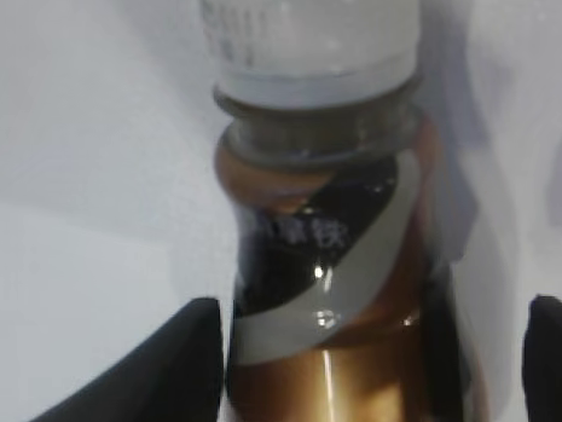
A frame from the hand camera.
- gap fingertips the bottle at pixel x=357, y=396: 2.0 centimetres
